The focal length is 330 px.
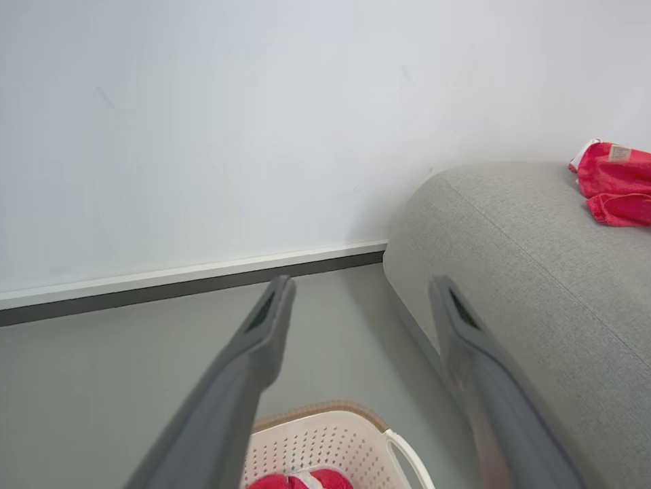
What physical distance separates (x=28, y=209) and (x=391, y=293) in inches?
23.65

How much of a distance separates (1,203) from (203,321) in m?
0.339

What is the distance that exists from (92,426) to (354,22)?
27.26 inches

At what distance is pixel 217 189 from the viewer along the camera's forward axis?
57.1 centimetres

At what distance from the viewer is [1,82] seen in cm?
39.2

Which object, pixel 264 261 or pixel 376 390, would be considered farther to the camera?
pixel 264 261

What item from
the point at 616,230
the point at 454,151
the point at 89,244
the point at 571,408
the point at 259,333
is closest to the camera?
the point at 259,333

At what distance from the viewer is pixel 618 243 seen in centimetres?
38.9

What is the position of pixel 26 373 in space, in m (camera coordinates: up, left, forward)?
(-0.200, 0.465, 0.524)

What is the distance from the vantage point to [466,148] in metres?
0.708

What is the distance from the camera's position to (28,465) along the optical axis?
43.1 cm

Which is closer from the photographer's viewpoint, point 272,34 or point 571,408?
point 571,408

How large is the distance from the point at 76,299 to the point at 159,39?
455mm

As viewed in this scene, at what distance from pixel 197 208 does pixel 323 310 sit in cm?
31.8

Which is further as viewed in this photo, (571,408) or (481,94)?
(481,94)

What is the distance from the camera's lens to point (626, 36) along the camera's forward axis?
656mm

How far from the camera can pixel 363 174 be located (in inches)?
25.86

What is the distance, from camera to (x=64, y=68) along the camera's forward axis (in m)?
0.405

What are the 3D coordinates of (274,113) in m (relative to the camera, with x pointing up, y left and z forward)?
(0.201, 0.077, 0.523)

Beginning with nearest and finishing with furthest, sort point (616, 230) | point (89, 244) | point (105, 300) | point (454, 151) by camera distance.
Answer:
point (616, 230)
point (89, 244)
point (105, 300)
point (454, 151)

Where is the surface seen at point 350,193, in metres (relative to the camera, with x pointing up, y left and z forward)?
(0.103, -0.053, 0.677)

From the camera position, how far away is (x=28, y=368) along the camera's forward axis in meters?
0.529

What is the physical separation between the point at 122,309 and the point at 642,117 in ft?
4.600
